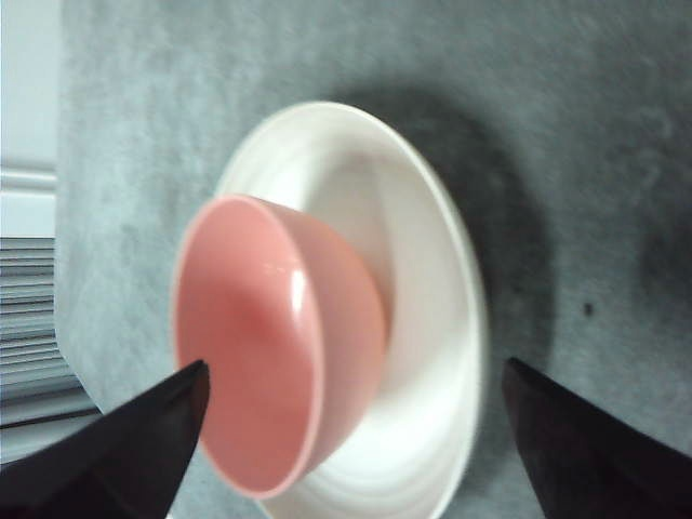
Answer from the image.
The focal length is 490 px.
Camera-to-bowl at (271, 346) range? A rough figure will do.

The depth is 252mm.

Is point (378, 129) less than 400mm away from where the picture was taken? Reply YES or NO.

YES

Now determine: point (670, 69) or point (403, 71), which is farther from the camera?

It would be point (403, 71).

